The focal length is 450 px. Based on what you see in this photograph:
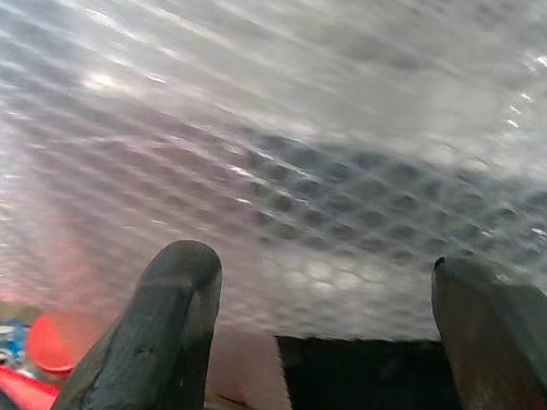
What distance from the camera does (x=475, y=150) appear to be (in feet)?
0.365

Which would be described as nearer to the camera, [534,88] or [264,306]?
[534,88]

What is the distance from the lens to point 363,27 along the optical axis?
0.099 meters

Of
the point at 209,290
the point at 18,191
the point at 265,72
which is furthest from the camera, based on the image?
the point at 18,191

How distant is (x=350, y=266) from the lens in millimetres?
143

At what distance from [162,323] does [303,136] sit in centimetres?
6.6

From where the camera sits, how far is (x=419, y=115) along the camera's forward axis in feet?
0.359

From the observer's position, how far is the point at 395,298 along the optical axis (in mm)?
149

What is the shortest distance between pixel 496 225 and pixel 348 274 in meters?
0.047

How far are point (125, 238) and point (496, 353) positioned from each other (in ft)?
0.403

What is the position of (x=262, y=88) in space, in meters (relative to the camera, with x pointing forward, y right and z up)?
(0.111, -0.003, 0.028)

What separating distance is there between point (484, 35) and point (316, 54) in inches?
1.46

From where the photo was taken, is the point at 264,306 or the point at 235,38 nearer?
the point at 235,38

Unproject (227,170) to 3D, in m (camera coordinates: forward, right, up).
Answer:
(0.128, -0.013, 0.010)

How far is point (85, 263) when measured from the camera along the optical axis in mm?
180

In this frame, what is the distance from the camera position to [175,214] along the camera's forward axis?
14.3 centimetres

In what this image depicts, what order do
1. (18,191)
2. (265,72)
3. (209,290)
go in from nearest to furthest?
1. (209,290)
2. (265,72)
3. (18,191)

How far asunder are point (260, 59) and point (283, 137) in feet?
0.067

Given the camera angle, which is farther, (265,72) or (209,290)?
(265,72)

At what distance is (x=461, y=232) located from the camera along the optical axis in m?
0.127

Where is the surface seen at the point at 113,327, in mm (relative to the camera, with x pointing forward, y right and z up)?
(68, -24, -19)

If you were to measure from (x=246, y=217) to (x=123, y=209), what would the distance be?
41 mm

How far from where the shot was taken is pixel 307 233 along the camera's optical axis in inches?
5.39
